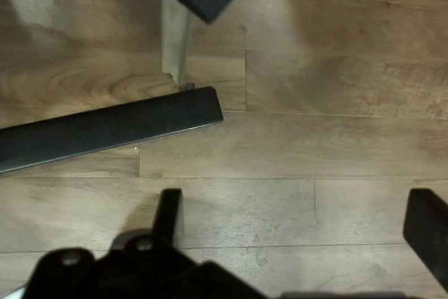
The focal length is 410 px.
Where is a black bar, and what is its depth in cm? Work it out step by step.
Location: (39, 142)
Edge pixels: (33, 122), (42, 162)
Apparent span = √((42 − 33)² + (162 − 122)²) = 41 px
True span ≈ 7.7 cm
Distance = focal length × true span ÷ apparent span = 410 × 7.7 ÷ 41 = 77.0 cm
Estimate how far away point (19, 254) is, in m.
0.83
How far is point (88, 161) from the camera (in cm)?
87.4
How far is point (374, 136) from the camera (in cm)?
99.1
